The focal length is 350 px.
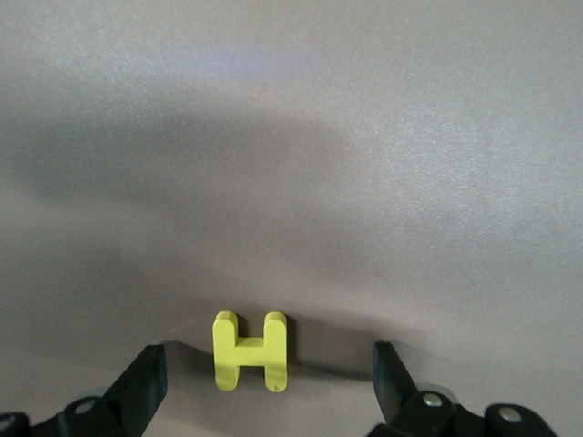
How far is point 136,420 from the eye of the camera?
120mm

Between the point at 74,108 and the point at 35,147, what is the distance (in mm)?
22

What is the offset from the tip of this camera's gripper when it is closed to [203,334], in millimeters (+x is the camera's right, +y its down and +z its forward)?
(-27, -11, -16)

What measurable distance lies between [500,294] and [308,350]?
0.269 feet

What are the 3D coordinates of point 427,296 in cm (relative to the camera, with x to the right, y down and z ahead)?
(5.4, 3.1, 14.3)

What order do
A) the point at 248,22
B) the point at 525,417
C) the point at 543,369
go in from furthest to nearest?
1. the point at 543,369
2. the point at 248,22
3. the point at 525,417

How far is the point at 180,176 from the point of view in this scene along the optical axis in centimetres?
13.7

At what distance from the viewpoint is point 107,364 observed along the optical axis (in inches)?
5.96

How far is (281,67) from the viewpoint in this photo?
129 mm

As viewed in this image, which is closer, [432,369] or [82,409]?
[82,409]

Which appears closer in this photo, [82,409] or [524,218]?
[82,409]

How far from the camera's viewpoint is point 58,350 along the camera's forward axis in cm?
15.1

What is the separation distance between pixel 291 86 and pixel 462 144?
0.223ft

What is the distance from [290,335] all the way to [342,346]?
22 mm

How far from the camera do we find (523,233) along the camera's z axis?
0.137 meters

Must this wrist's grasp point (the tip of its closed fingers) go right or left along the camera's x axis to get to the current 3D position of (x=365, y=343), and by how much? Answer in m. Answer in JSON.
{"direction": "right", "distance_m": 0.041}

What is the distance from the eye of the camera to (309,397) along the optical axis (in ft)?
0.497

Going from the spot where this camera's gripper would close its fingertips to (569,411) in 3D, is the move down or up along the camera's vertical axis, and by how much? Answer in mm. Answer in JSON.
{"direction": "down", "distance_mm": 22}

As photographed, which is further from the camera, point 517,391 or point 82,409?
point 517,391

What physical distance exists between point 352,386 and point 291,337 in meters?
0.035

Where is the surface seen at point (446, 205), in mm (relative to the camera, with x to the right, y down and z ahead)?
(59, -6, 136)

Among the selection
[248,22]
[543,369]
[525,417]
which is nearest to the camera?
[525,417]

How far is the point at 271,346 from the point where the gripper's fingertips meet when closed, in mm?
26

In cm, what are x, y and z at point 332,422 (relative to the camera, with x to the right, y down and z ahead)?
(1.7, 8.9, 15.3)

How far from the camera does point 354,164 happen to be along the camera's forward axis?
0.441ft

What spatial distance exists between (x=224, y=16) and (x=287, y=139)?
49mm

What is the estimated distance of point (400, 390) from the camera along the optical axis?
11.4cm
